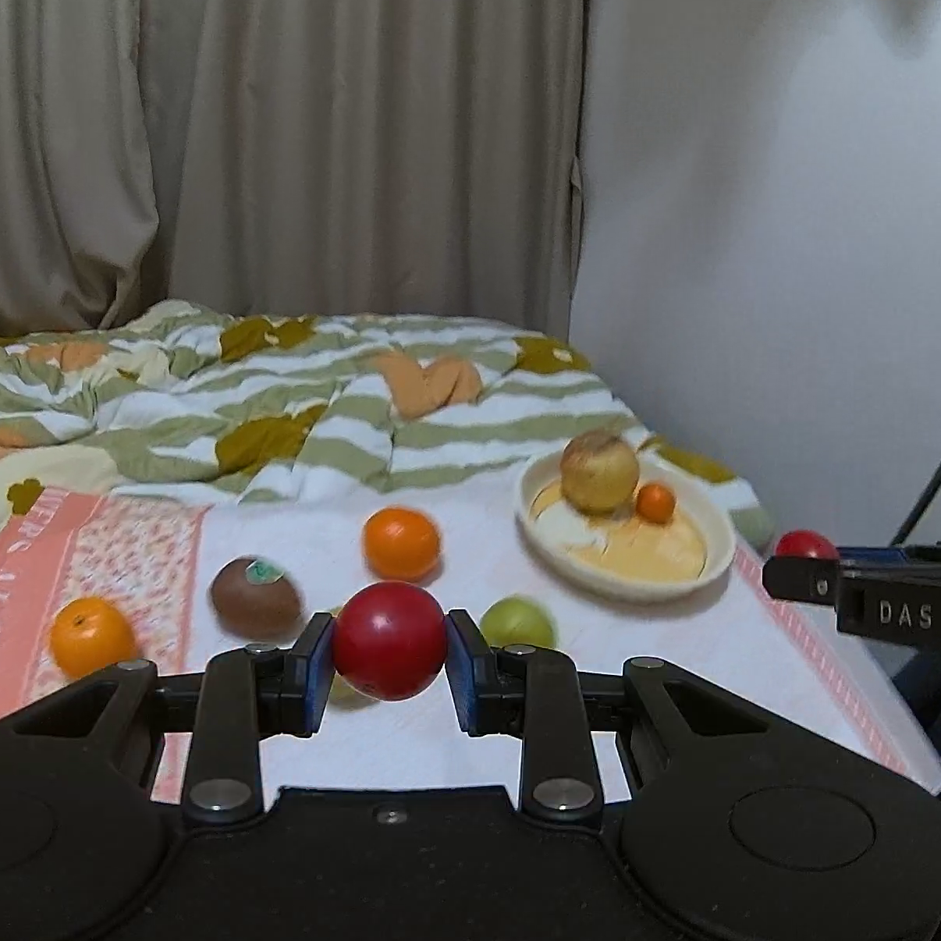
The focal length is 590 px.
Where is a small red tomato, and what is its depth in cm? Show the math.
Location: (390, 642)
Edge pixels: (389, 581), (389, 700)
Apparent size = 700 − 581 = 119 px
Real size ≈ 3.0 cm
Depth = focal length × real size ÷ apparent size = 590 × 3.0 ÷ 119 = 14.9 cm
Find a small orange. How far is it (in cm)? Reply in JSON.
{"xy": [90, 635], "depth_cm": 31.2}
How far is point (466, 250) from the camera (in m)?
1.538
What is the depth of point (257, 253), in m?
1.424
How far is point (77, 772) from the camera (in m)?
0.060
